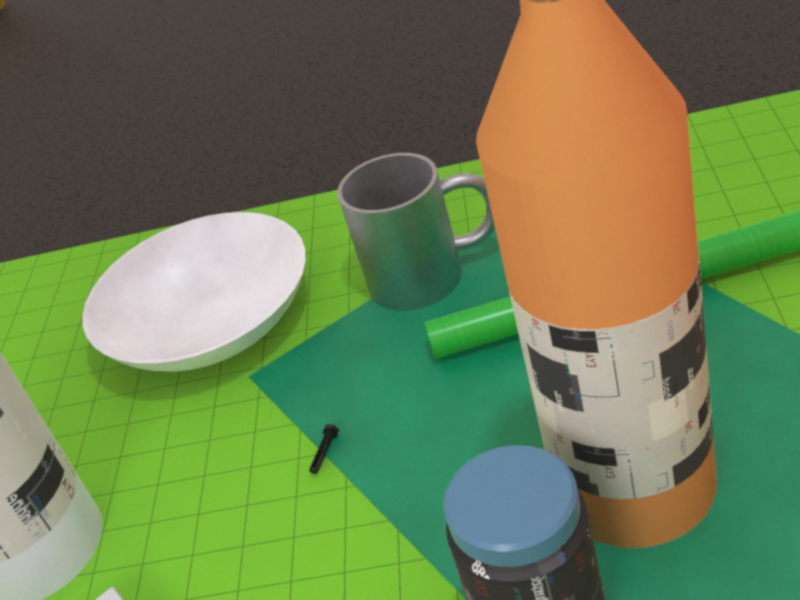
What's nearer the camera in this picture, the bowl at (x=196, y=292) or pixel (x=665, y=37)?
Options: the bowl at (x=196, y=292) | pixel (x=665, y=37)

the bowl at (x=196, y=292)

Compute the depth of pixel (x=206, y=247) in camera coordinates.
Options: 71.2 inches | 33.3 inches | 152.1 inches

33.3 inches

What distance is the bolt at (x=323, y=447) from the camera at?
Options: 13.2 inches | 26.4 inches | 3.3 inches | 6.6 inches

26.4 inches

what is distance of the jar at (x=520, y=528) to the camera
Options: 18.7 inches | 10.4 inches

18.7 inches

